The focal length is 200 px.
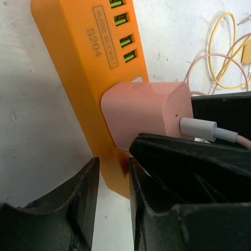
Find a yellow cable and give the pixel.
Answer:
(210,52)

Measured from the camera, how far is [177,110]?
0.099m

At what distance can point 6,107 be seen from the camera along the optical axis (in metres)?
0.110

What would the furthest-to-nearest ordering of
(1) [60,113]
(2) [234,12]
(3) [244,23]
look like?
(3) [244,23], (2) [234,12], (1) [60,113]

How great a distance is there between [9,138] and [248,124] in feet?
0.440

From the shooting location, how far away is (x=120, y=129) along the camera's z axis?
0.119 metres

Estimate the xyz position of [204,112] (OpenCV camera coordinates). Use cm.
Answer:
(4.9, -0.8, 12.5)

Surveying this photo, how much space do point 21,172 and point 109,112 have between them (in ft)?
0.216

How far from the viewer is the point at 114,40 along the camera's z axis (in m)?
0.117

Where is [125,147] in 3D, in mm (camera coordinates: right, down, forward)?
(0, 14, 127)

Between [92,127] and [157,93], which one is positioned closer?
[157,93]

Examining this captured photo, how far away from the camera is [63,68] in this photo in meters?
0.121

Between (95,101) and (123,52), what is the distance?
3.4 cm

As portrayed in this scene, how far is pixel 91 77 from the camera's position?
11.2 cm

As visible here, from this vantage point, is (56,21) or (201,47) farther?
(201,47)

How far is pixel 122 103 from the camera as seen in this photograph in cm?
10.7

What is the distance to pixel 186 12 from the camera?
0.224 metres

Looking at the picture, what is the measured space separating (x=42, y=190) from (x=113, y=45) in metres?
0.104
